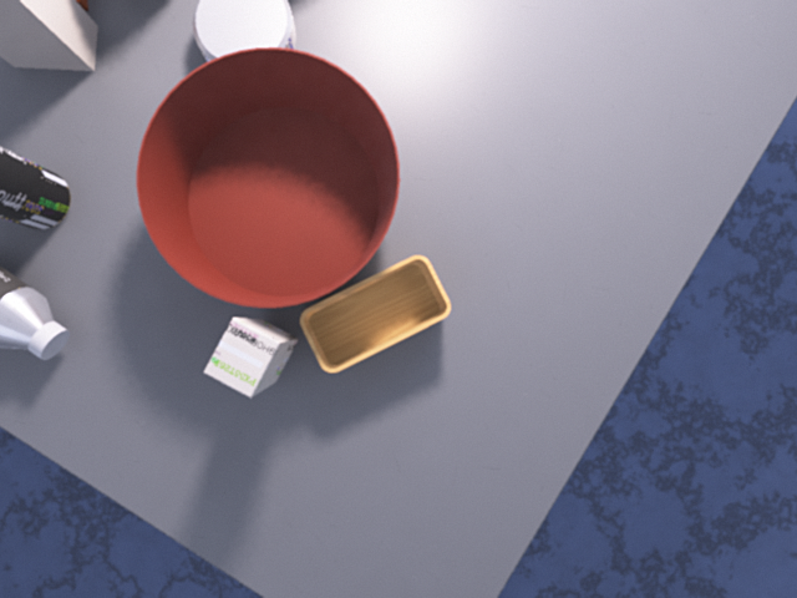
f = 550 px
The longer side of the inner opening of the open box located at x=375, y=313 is 110 mm.
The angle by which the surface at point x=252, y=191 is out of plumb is 90 deg.
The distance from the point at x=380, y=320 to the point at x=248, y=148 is 194 mm.
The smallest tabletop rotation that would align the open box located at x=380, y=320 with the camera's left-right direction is 27 deg.
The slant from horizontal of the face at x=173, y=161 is 82 deg.
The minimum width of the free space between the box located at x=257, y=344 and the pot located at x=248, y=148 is 9 mm.
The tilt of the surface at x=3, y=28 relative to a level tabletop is 90 deg.
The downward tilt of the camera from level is 85 deg.
